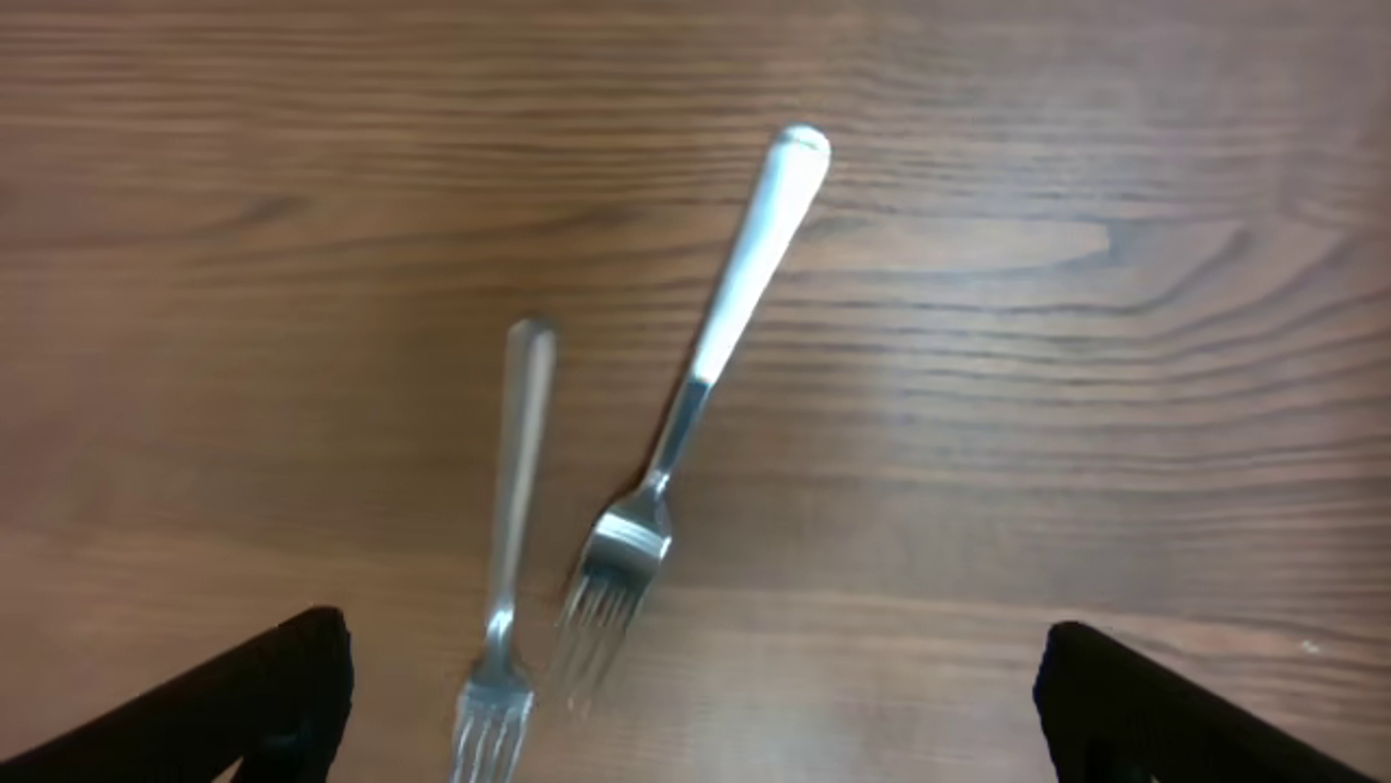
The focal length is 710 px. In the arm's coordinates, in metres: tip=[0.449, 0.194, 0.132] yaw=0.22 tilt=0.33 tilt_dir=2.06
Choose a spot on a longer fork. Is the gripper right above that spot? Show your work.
Longer fork: pixel (700, 403)
Going straight down, the gripper lands at: (733, 440)
Offset right in the picture: about -0.011 m
Offset up in the picture: about 0.012 m
Picture right, in the arm's axes = (cos(yaw), sin(yaw)) = (cos(0.22), sin(0.22)) = (0.976, 0.218)
Picture up, in the arm's axes = (-sin(yaw), cos(yaw)) = (-0.218, 0.976)
Move = offset right * picture right + offset up * picture up = -0.011 * (0.976, 0.218) + 0.012 * (-0.218, 0.976) = (-0.013, 0.009) m
Goal = tip + move = (0.449, 0.194) + (-0.013, 0.009) = (0.436, 0.203) m
Distance to move = sqrt((-0.013)^2 + 0.009^2) = 0.016 m
Lined up (within 0.02 m)? 0.016 < 0.02, so yes
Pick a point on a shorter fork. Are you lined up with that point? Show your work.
Shorter fork: pixel (516, 523)
Going straight down, the gripper lands at: (733, 440)
Offset right in the picture: about -0.073 m
Offset up in the picture: about -0.031 m
Picture right, in the arm's axes = (cos(yaw), sin(yaw)) = (cos(0.22), sin(0.22)) = (0.976, 0.218)
Picture up, in the arm's axes = (-sin(yaw), cos(yaw)) = (-0.218, 0.976)
Move = offset right * picture right + offset up * picture up = -0.073 * (0.976, 0.218) + (-0.031) * (-0.218, 0.976) = (-0.064, -0.046) m
Goal = tip + move = (0.449, 0.194) + (-0.064, -0.046) = (0.385, 0.148) m
Distance to move = sqrt((-0.064)^2 + (-0.046)^2) = 0.079 m
Lined up (within 0.02 m)? 0.079 >= 0.02, so no
